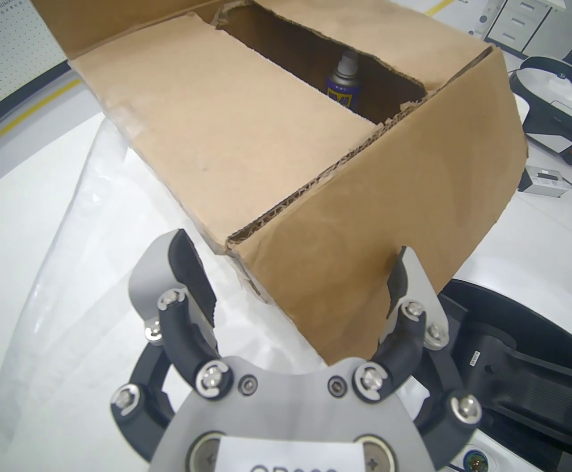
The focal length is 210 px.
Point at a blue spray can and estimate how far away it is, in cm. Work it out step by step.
Pixel: (342, 85)
Endpoints: (329, 77), (358, 81)
Span in the image = sqrt((358 - 329)**2 + (81 - 77)**2) = 29 px
True span ~ 3.6 cm
Distance = focal length * true span / span in the image = 210 * 3.6 / 29 = 26.1 cm
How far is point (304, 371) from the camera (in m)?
0.206
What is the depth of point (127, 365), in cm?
20.6
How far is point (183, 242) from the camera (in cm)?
10.5
